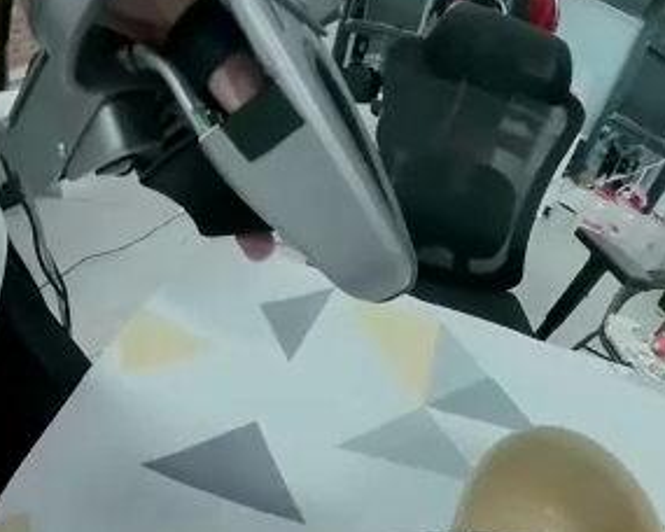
nearer item, the spot at 453,197 vs the spot at 346,465: the spot at 346,465
the spot at 488,428 depth: 17.9 cm
measured depth of the spot at 491,311: 82.1 cm
the spot at 619,220 depth (from camera): 251.1 cm
camera-nearest of the spot at 449,285 and the spot at 638,134: the spot at 449,285
straight-line distance the spot at 491,311 to the spot at 453,197: 31.1 cm
Euclidean the spot at 638,134–the spot at 488,428: 385.8 cm
